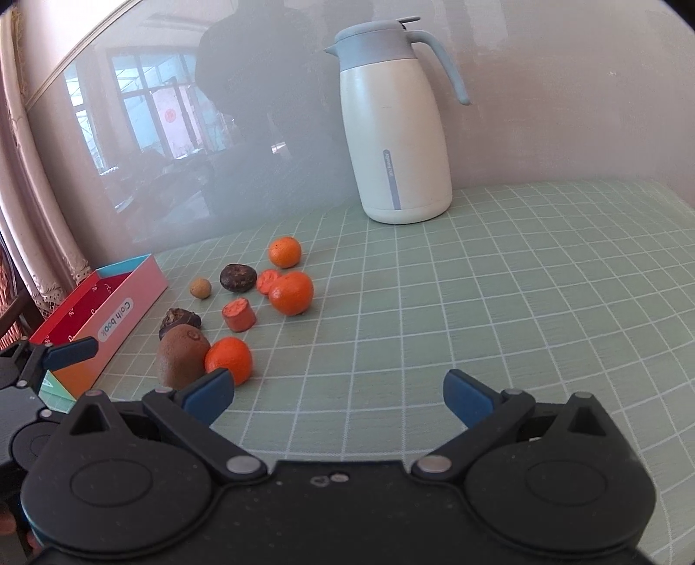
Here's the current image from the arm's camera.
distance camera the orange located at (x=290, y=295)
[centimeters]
29.7 cm
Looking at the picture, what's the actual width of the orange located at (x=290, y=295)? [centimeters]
4.3 cm
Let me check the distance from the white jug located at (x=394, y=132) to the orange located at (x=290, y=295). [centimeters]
23.1 cm
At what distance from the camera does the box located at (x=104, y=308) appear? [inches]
13.2 in
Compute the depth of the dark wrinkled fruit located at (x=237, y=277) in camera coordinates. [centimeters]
37.0 cm
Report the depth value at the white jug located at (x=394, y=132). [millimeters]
351 mm
